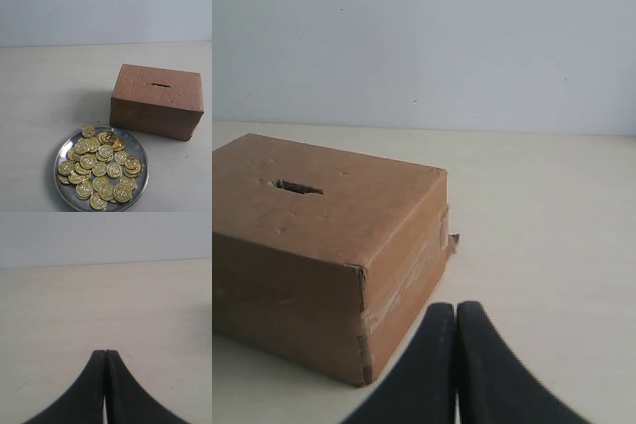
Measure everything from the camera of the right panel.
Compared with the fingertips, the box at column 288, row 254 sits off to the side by 3.8 inches left.
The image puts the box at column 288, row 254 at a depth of 11.1 inches.
